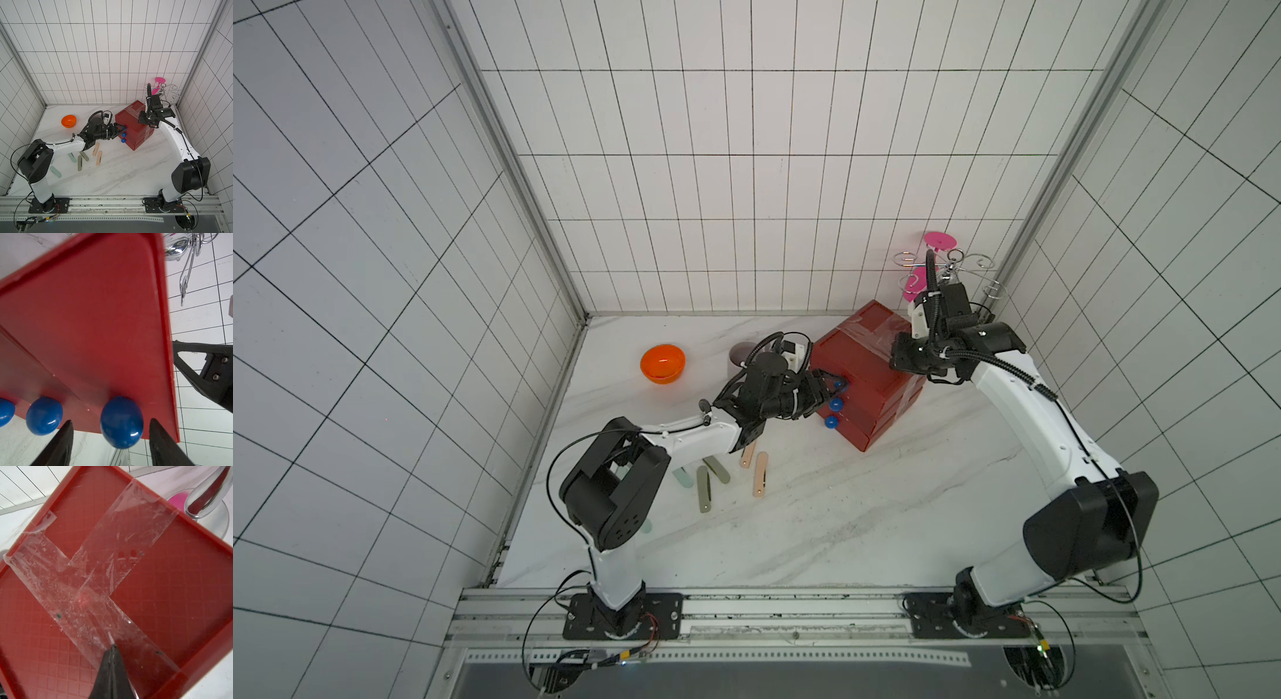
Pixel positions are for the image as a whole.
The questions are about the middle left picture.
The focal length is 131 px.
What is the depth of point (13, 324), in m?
0.059
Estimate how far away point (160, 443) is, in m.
0.072
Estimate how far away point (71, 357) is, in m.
0.072
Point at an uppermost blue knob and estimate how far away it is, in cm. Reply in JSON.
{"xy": [122, 414], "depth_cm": 8.3}
